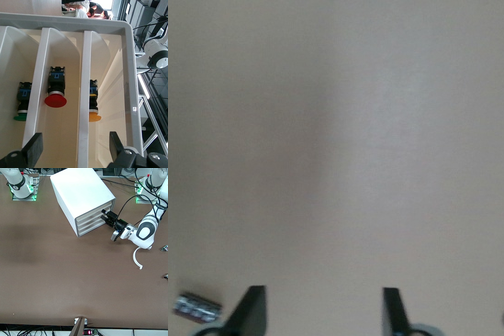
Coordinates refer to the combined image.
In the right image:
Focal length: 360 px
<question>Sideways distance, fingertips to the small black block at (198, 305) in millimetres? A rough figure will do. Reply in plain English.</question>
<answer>Something like 202 mm left.</answer>
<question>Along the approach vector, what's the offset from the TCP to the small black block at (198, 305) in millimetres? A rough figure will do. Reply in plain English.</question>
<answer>325 mm from the fingertips.</answer>
